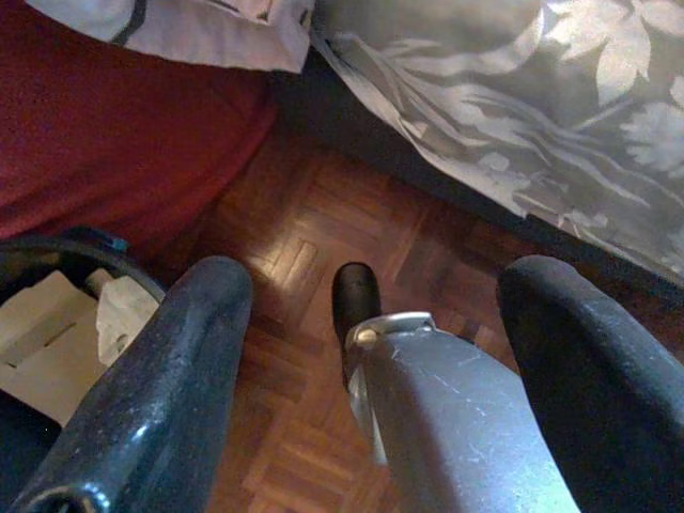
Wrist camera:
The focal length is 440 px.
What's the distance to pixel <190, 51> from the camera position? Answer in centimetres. 31.4 cm from the camera.
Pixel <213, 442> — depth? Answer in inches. Pixel <213, 442> sits about 2.9 in away.
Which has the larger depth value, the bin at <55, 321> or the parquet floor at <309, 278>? The parquet floor is the farther one.
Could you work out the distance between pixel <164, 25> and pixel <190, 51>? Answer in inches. Straight line: 1.0 in.
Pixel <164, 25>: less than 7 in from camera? No.
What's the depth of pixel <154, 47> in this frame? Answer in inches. Estimated at 12.1 in.
